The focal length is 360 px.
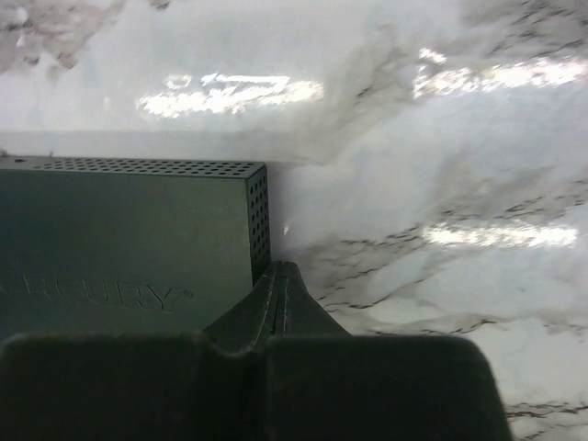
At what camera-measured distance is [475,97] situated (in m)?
0.116

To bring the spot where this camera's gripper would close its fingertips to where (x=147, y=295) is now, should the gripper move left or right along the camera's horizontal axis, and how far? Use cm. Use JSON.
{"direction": "left", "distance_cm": 5.2}

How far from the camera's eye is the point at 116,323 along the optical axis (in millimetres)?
150

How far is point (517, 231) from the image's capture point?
5.05 inches

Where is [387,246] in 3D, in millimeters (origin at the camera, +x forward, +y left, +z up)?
(140, -35, -9)

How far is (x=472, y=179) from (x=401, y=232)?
3.1 centimetres

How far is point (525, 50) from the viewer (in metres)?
0.109

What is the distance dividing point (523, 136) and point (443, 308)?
70 mm

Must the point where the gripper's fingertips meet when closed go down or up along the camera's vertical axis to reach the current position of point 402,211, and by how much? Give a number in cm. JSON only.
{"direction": "up", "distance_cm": 2.4}

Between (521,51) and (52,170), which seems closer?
(521,51)

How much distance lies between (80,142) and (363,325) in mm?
142

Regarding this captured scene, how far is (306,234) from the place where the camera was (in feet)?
0.474

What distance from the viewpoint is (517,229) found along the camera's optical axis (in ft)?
0.420

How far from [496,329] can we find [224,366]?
5.37 inches

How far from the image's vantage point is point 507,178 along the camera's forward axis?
12.3cm

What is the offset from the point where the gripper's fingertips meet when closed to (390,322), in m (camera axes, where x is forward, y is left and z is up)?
(0.002, -0.046, -0.022)

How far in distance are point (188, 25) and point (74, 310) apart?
124mm

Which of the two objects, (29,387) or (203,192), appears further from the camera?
(203,192)

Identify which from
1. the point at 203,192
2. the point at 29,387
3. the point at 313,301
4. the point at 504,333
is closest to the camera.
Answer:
the point at 29,387

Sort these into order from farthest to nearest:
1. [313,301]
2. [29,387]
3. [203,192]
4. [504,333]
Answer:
[504,333] → [203,192] → [313,301] → [29,387]

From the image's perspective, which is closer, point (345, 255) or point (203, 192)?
point (203, 192)

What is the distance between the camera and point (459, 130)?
0.120m

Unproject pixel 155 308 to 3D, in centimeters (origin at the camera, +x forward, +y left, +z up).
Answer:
(14.2, 5.6, -3.4)

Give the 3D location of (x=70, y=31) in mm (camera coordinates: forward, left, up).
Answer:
(134, 85, 72)

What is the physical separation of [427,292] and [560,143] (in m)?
0.069

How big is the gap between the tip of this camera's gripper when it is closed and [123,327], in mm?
71

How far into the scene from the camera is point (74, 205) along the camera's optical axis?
0.433ft
